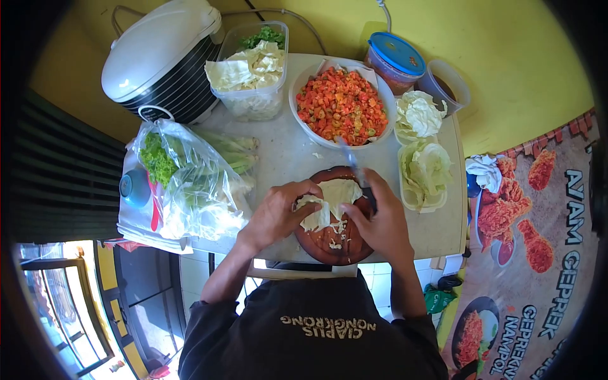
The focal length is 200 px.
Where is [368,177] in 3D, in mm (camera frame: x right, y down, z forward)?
(98, -15, 302)

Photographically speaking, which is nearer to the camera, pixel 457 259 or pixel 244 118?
pixel 244 118

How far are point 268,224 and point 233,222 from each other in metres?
0.09

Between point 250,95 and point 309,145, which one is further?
point 309,145

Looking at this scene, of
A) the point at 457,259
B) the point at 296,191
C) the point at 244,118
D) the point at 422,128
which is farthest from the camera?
the point at 457,259

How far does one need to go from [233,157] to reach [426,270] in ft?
5.33

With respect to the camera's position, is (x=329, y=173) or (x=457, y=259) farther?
(x=457, y=259)

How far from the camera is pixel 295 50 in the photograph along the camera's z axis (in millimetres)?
477

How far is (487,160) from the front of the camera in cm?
89.6

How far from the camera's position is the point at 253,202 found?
350mm

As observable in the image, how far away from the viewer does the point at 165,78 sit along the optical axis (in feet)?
0.67

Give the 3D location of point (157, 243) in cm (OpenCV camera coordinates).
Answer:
(-34.6, 13.0, 33.3)

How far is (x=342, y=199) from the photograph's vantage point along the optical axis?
34.9 centimetres

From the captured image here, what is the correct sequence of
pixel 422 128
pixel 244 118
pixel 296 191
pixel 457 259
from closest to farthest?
1. pixel 296 191
2. pixel 422 128
3. pixel 244 118
4. pixel 457 259

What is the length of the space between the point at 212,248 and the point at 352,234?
28.6 centimetres

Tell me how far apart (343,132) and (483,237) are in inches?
59.73

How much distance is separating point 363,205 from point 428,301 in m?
1.42

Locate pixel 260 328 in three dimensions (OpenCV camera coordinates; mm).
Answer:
(-62, 186, 201)

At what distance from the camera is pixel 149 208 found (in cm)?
35.0

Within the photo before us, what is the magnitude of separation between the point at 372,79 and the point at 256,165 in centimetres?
31.5

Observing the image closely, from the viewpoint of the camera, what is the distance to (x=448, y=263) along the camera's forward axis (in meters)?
1.09

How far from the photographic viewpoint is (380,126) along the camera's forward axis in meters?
0.37

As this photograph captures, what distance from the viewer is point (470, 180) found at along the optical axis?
104.3 centimetres
